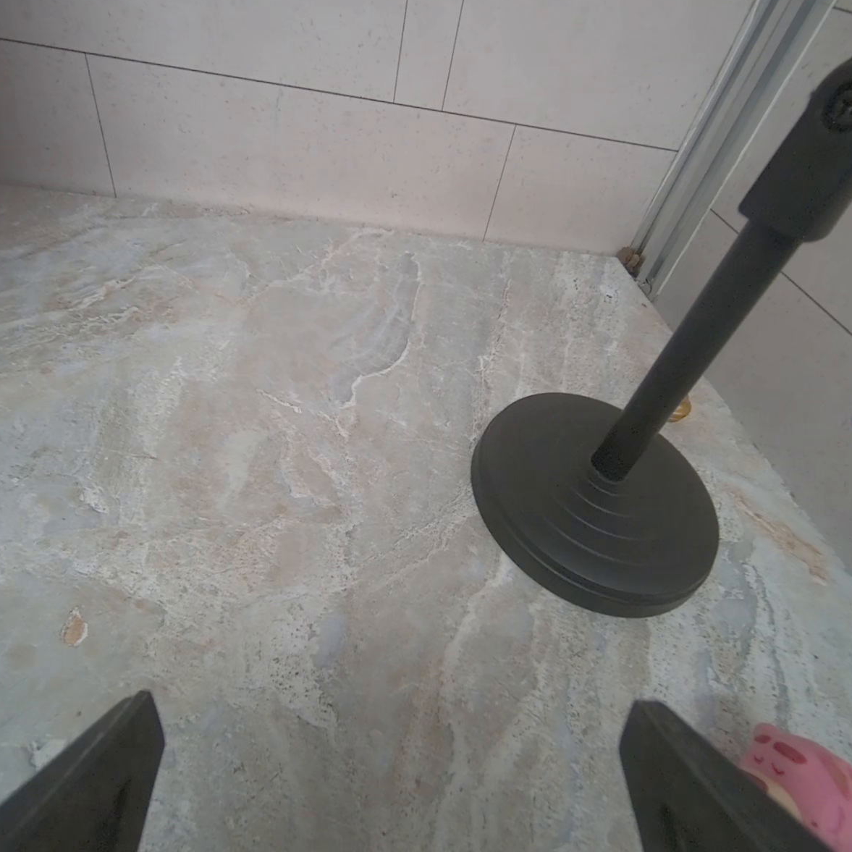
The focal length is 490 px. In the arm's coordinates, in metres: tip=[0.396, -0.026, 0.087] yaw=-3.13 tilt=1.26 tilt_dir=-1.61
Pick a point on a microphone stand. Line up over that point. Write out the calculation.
Microphone stand: pixel (594, 510)
Spot straight below the gripper: (355, 813)
Error right in the picture: about 0.100 m
Error up in the picture: about 0.105 m
Picture right, in the arm's axes = (cos(yaw), sin(yaw)) = (cos(-3.13), sin(-3.13)) = (-1.000, -0.012)
Picture up, in the arm's axes = (-sin(yaw), cos(yaw)) = (0.012, -1.000)
Move = error right * picture right + error up * picture up = 0.100 * (-1.000, -0.012) + 0.105 * (0.012, -1.000) = (-0.099, -0.106) m
Target = tip + move = (0.396, -0.026) + (-0.099, -0.106) = (0.297, -0.132) m
Distance to move = sqrt((-0.099)^2 + (-0.106)^2) = 0.145 m
Lined up before the move (within 0.02 m)? 0.145 >= 0.02, so no
